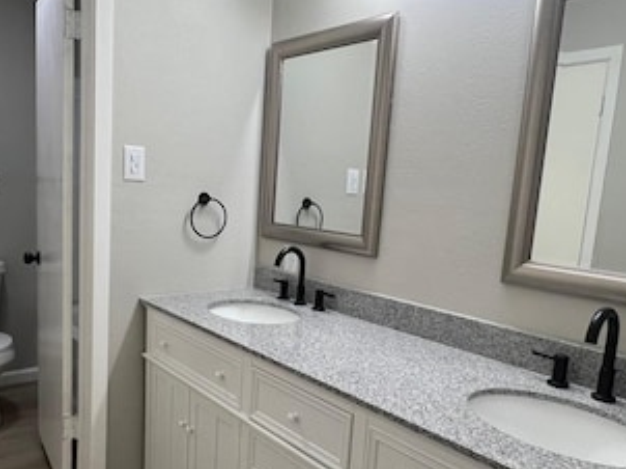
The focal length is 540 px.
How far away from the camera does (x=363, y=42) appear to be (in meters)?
1.86

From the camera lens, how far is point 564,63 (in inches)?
55.2

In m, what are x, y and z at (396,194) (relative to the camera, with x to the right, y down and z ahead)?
(0.26, -0.12, 1.74)

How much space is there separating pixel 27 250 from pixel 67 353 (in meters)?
1.37

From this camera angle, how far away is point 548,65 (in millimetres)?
1410

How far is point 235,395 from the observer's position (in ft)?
4.91

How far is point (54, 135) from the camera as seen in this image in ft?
6.51

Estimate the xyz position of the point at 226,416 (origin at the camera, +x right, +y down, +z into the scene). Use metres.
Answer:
(-0.25, 0.53, 1.53)

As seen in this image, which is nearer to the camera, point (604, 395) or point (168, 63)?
point (604, 395)

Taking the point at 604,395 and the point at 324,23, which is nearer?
the point at 604,395

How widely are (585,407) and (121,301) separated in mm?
1470

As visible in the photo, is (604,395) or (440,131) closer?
(604,395)

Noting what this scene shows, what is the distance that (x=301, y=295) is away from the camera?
1.97m

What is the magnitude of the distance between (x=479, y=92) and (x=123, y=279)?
130 cm

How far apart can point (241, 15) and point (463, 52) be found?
92cm

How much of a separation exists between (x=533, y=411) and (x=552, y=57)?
0.86m

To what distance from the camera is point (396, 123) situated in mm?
1744

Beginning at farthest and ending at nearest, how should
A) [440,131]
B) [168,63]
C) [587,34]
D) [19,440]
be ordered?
[19,440]
[168,63]
[440,131]
[587,34]

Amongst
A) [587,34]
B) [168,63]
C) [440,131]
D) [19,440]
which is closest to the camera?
[587,34]

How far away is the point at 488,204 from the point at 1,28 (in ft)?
8.87

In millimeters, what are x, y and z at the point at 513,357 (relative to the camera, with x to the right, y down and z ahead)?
(524, 333, 1439)

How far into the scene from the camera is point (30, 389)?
305 centimetres

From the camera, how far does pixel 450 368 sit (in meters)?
1.37
